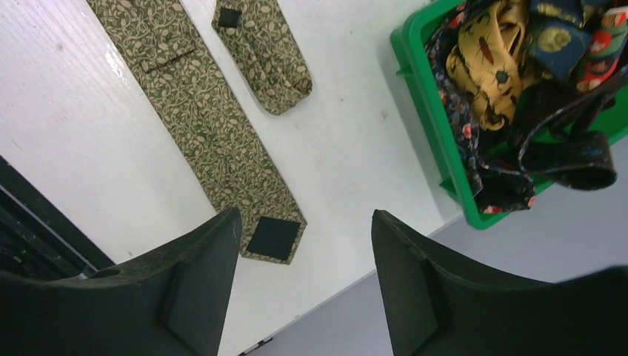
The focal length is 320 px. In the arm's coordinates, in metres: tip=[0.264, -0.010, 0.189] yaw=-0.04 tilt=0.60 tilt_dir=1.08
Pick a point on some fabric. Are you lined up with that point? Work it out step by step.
Fabric: pixel (149, 27)
Going straight down, the gripper lands at: (255, 136)
Error right in the picture ≈ -0.081 m
Error up in the picture ≈ 0.096 m
Picture right, in the arm's axes = (cos(yaw), sin(yaw)) = (cos(-0.04), sin(-0.04)) = (0.999, -0.040)
Picture up, in the arm's axes = (-sin(yaw), cos(yaw)) = (0.040, 0.999)
Move = error right × picture right + error up × picture up = -0.081 × (0.999, -0.040) + 0.096 × (0.040, 0.999) = (-0.077, 0.099) m
Target = tip + move = (0.264, -0.010) + (-0.077, 0.099) = (0.187, 0.089) m
Distance to move = √((-0.077)² + 0.099²) = 0.125 m
Lined up (within 0.02 m)? 0.125 ≥ 0.02, so no
